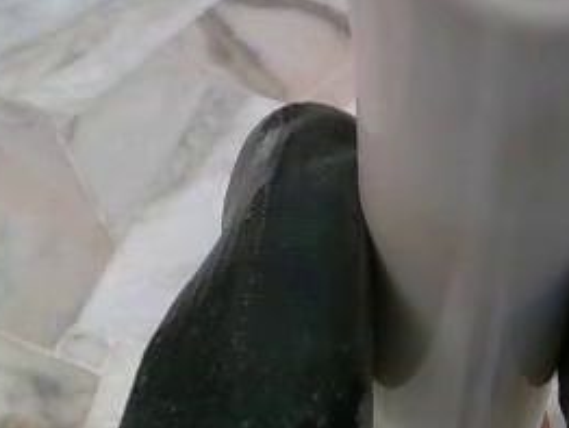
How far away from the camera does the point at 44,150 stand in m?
1.180

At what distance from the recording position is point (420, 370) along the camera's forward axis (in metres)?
0.084

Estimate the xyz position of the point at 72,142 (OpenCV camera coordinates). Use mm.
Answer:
(-270, -95, 1185)

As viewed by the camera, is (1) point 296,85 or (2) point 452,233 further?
(1) point 296,85

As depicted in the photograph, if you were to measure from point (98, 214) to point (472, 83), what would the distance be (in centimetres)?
106.8

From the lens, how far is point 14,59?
1309 millimetres

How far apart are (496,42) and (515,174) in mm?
11

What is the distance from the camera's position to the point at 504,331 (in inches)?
3.03

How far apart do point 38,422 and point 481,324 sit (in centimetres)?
91.4

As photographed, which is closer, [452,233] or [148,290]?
[452,233]

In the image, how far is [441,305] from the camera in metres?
0.076

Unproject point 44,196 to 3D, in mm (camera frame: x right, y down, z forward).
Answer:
(-287, -25, 1127)

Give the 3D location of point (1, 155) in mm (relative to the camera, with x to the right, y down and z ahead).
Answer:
(-356, -78, 1179)

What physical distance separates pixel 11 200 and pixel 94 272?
16.3cm

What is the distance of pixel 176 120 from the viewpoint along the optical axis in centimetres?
120.0

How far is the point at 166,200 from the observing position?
1.106 metres

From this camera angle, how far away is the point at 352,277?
0.234 ft

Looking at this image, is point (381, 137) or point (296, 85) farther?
point (296, 85)

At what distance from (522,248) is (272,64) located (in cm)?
121.5

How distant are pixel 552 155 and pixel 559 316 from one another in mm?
22

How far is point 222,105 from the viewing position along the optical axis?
3.982ft
